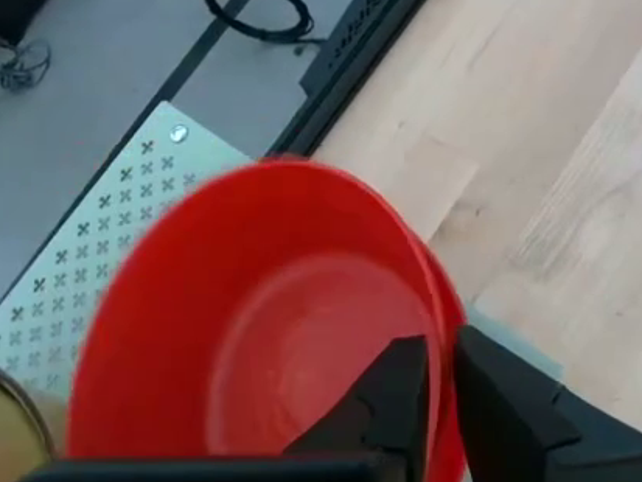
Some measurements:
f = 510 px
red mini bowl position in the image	(258, 358)
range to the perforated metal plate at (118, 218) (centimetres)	24.3
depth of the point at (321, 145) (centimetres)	37.9
